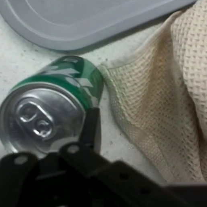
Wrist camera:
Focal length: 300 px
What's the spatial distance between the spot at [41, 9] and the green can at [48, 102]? About 118 mm
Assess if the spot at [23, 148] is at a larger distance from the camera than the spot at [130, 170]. Yes
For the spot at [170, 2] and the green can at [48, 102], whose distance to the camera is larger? The spot at [170, 2]
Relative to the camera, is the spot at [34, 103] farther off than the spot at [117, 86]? No
